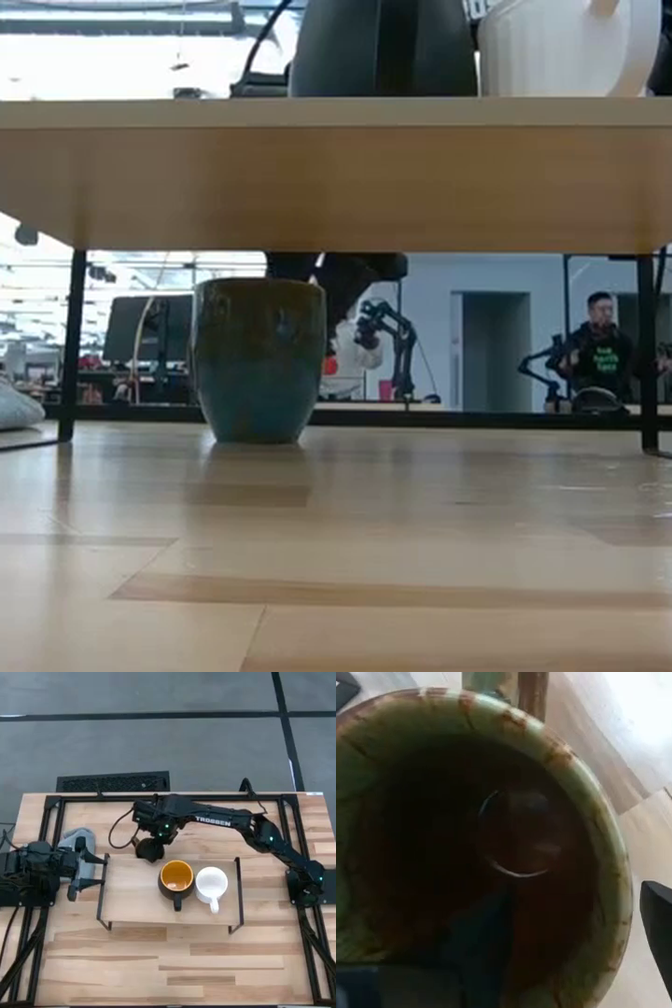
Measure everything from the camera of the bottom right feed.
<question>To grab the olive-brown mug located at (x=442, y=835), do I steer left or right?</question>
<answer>left</answer>
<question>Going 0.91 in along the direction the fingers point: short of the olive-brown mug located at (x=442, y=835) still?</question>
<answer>Yes</answer>
